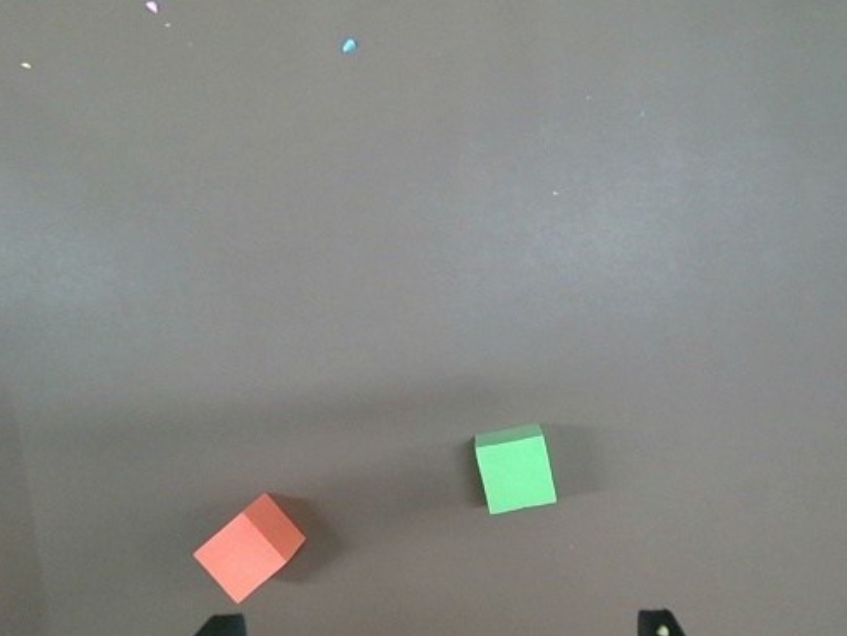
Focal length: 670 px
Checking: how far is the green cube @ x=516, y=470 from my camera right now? Approx. 56.5cm
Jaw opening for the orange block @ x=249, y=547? Approx. 8.3cm
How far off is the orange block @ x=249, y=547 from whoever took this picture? Approx. 57.7cm
